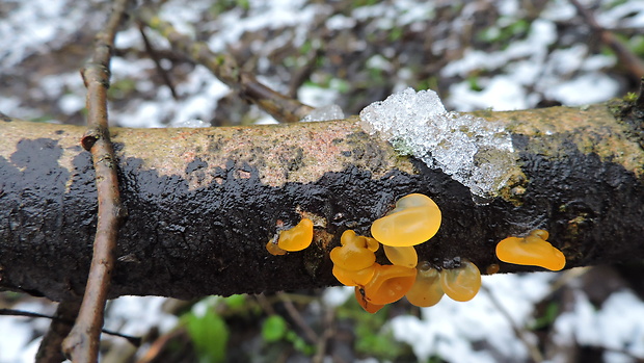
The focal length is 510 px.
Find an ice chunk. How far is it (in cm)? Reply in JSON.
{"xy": [444, 138], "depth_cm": 8.8}
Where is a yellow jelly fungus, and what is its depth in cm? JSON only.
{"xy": [408, 222], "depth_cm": 8.2}
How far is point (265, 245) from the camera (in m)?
0.086
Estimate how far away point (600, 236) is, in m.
0.091
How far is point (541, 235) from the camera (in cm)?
8.8
